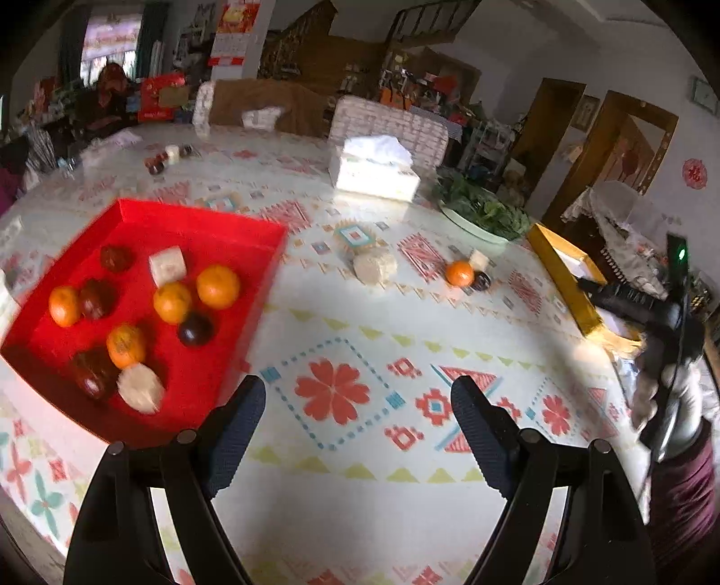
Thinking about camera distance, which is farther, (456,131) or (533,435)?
(456,131)

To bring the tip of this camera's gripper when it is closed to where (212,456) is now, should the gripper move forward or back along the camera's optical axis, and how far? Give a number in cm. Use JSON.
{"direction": "back", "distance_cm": 6.9}

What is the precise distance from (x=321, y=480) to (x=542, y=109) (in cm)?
430.9

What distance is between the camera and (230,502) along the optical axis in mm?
123

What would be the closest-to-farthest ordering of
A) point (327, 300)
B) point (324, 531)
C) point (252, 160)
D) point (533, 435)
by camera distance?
point (533, 435) → point (324, 531) → point (327, 300) → point (252, 160)

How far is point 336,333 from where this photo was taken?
234mm

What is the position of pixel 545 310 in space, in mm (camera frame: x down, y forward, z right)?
(11, 364, 294)

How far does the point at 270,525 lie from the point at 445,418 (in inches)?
6.11

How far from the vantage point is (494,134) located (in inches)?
119.32

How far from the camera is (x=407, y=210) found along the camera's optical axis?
0.445 metres

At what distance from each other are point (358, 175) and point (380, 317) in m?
0.260

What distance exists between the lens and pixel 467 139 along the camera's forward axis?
10.870ft

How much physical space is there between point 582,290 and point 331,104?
0.904m

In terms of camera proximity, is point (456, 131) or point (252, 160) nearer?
point (252, 160)

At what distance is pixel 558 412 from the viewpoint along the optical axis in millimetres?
234

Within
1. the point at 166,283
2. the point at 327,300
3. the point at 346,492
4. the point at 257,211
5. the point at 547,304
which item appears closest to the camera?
the point at 346,492

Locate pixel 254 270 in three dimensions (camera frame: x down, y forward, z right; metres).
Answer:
(-0.032, 0.252, -0.100)

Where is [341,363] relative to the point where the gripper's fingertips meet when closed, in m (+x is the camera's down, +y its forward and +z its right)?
(0.013, 0.085, -0.013)

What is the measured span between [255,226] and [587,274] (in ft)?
2.554

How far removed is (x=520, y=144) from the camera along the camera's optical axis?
2909 mm

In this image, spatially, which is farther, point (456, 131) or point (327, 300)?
point (456, 131)

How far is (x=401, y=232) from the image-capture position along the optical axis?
38.5 cm

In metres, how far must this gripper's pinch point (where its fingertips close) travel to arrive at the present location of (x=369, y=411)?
0.078

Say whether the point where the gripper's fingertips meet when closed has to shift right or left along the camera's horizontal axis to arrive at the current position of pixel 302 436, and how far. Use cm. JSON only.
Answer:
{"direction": "left", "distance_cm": 3.8}

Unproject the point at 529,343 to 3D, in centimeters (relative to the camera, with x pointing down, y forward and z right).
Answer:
(5.0, 29.9, 21.4)

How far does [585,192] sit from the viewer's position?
1310 millimetres

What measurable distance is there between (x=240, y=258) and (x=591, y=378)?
0.491 metres
